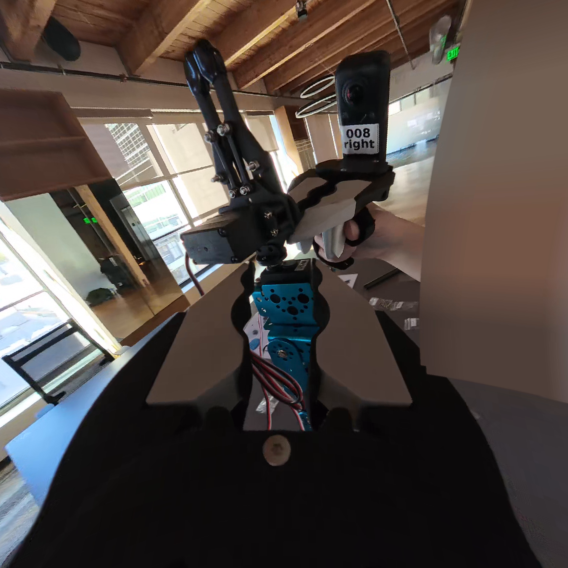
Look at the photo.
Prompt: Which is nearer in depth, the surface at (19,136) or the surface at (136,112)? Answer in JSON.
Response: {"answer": "surface at (19,136)"}

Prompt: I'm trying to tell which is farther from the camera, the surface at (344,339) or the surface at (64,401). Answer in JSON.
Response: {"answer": "surface at (64,401)"}

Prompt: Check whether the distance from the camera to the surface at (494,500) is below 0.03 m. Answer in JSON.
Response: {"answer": false}

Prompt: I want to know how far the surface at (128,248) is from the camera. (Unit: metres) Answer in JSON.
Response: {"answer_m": 2.73}

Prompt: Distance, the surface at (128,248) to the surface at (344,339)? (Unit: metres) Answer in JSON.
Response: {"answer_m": 3.23}

